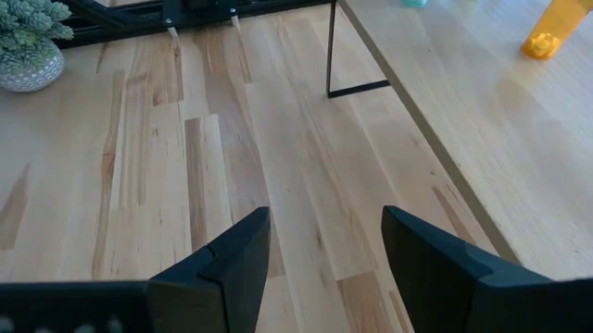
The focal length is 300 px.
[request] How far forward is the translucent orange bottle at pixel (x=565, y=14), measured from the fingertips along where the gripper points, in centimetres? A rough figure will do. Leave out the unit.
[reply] 13
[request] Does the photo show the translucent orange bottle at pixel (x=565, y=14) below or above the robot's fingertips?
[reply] above
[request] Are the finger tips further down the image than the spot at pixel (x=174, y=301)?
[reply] no
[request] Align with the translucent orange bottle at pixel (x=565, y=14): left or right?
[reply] right
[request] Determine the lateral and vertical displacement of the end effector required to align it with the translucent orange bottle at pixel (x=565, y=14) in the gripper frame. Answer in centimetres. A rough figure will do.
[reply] right 17, up 8
